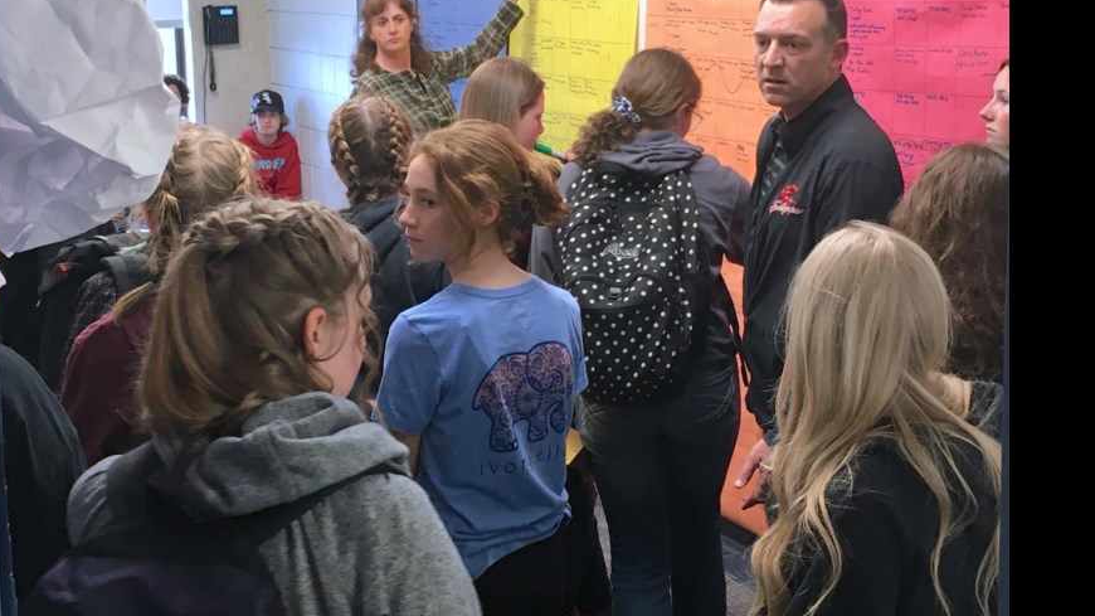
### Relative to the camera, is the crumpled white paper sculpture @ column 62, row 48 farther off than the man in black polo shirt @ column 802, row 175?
no

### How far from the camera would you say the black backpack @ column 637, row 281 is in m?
3.46 meters

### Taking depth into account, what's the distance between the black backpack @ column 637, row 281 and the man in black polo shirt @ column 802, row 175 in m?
0.50 meters

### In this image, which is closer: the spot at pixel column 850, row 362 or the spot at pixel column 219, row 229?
the spot at pixel column 219, row 229

